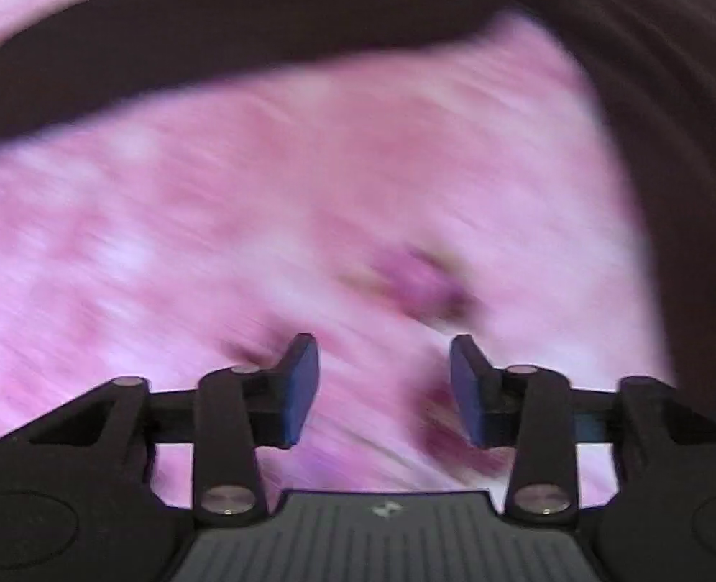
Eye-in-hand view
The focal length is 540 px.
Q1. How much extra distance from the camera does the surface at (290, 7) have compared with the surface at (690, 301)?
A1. By about 6.0 centimeters.

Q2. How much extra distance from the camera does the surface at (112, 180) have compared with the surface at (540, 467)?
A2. By about 16.9 centimeters.

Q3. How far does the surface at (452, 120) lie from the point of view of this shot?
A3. Roughly 24.7 centimeters.

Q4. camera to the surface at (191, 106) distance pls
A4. It's 25.3 centimeters away.

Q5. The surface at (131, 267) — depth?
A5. 22.4 centimeters, roughly.

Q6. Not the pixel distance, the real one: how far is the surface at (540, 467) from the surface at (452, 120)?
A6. Looks like 20.9 centimeters.

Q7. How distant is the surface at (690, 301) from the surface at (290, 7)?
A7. It comes to 26.3 centimeters.

